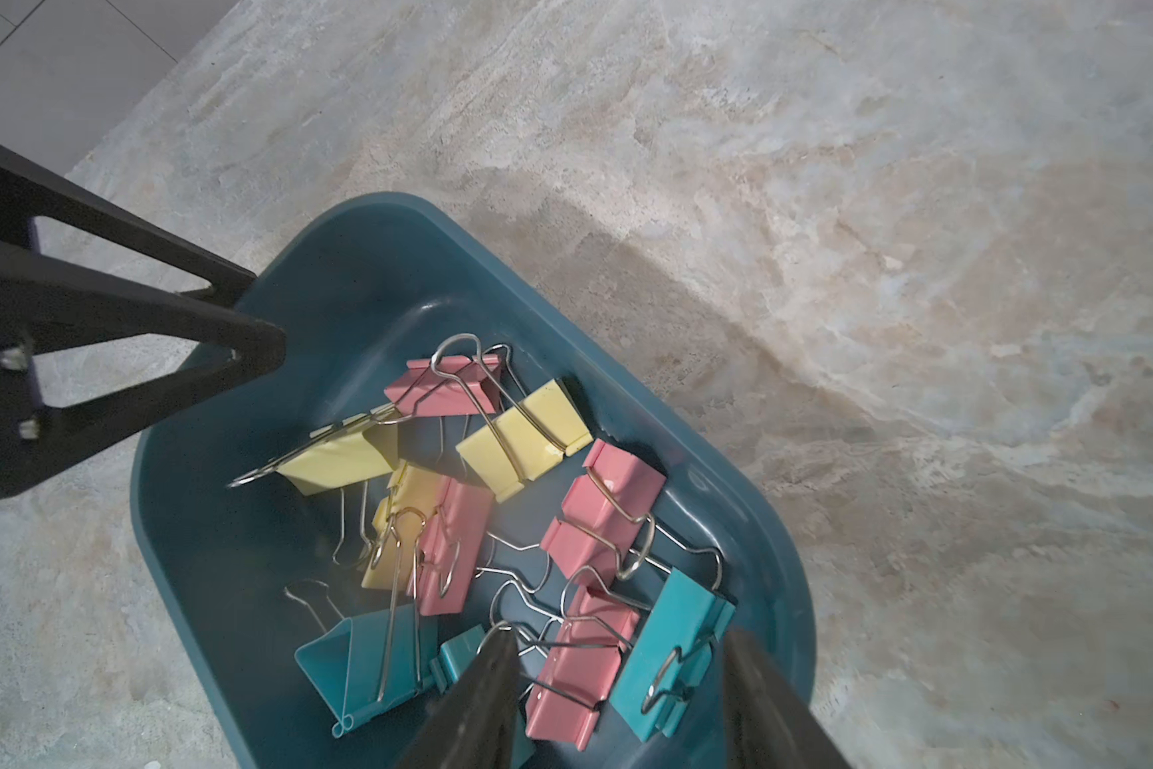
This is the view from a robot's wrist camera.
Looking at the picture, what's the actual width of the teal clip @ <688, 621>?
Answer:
2.6 cm
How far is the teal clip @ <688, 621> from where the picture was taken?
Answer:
16.0 cm
